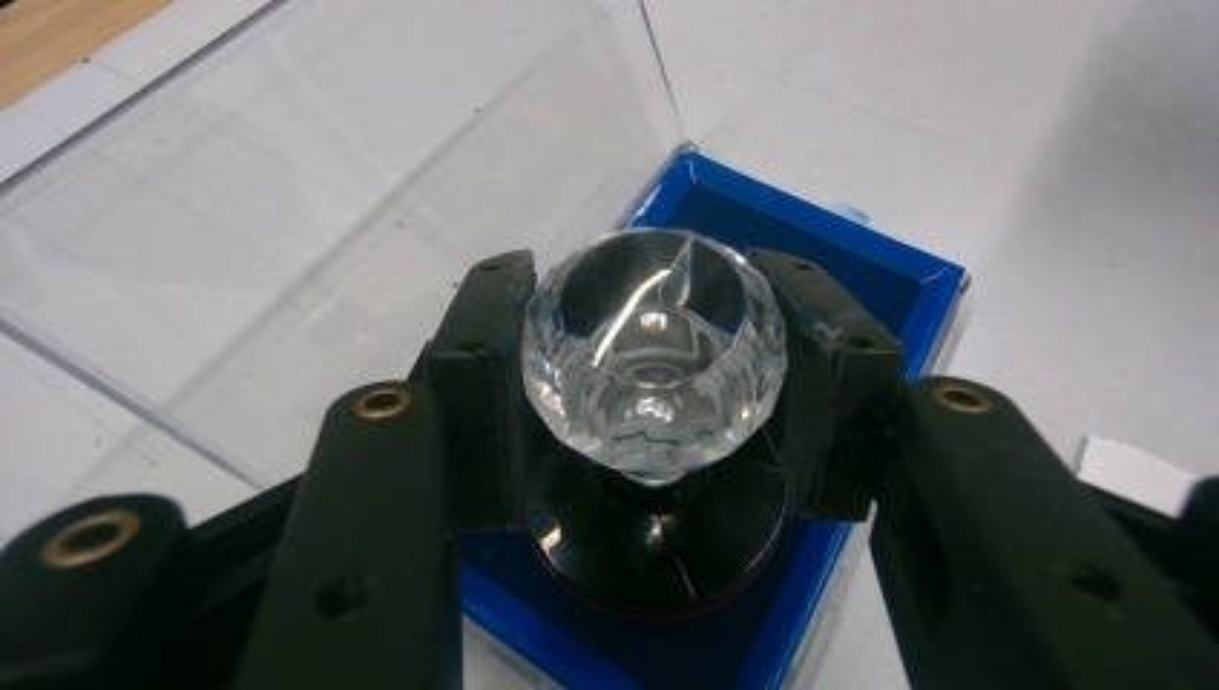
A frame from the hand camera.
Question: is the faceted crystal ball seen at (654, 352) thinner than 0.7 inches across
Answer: No.

